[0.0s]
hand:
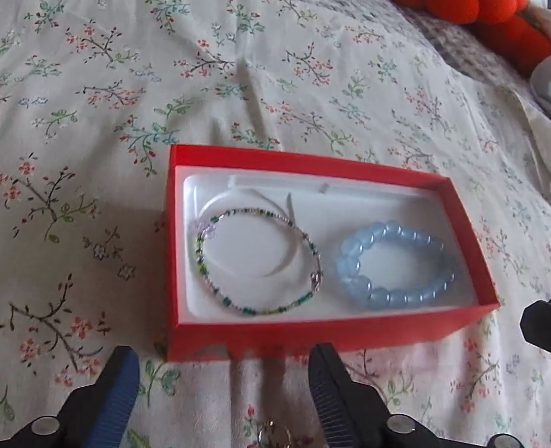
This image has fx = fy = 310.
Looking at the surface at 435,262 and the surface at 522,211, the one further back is the surface at 522,211.
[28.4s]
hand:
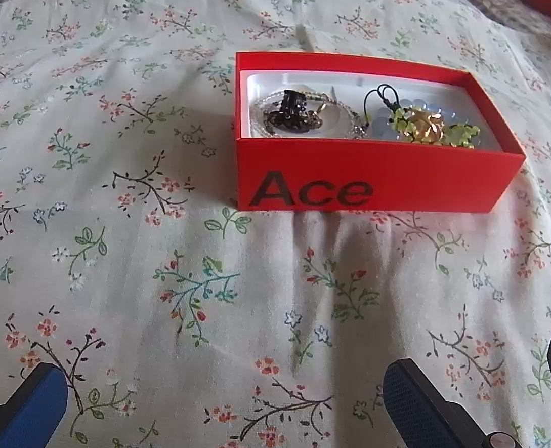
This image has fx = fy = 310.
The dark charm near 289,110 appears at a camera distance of 211mm.
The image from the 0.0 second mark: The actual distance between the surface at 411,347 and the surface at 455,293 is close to 46mm.
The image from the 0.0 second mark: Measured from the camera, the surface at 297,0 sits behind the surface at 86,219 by 197mm.
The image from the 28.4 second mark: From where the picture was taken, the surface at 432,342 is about 175mm away.
